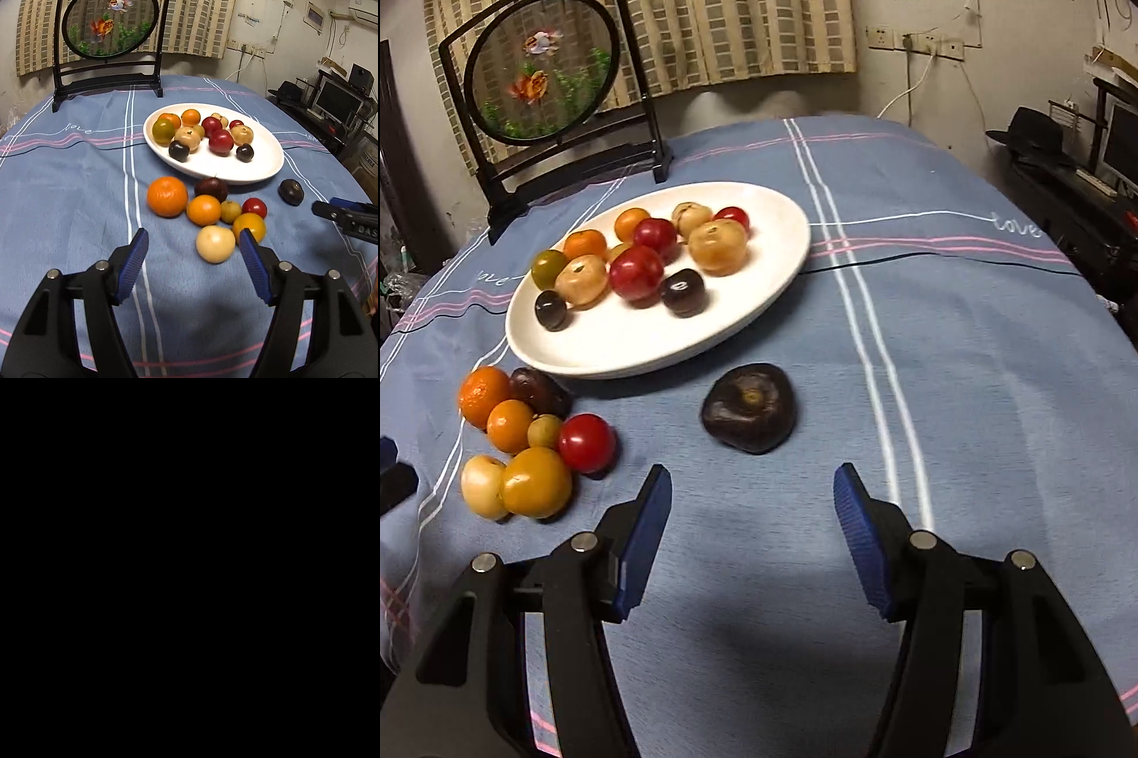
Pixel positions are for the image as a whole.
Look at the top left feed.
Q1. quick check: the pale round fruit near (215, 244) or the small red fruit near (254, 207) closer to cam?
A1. It's the pale round fruit.

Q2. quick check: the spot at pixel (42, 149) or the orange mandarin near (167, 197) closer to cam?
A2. It's the orange mandarin near (167, 197).

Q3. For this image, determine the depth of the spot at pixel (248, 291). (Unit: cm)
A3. Somewhere near 15.2 cm.

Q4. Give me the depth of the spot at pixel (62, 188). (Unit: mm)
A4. Somewhere near 206 mm.

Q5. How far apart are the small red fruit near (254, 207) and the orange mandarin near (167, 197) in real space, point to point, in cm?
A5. Around 10.3 cm, point to point.

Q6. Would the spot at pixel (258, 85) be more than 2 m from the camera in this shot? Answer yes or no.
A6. no

